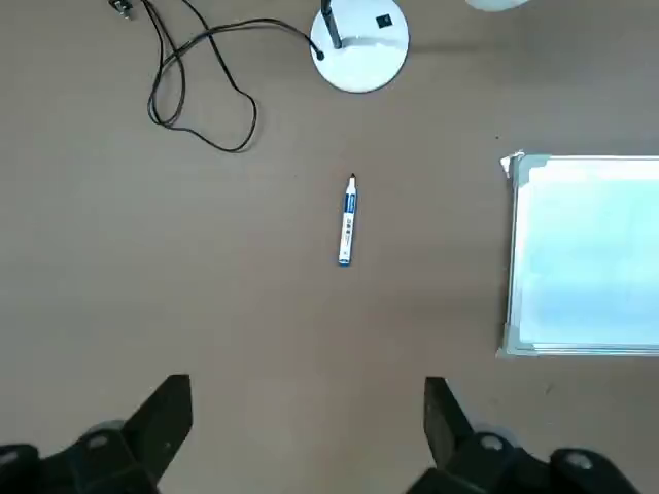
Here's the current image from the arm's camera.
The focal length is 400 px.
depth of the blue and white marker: 23.1 in
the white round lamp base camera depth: 21.8 in
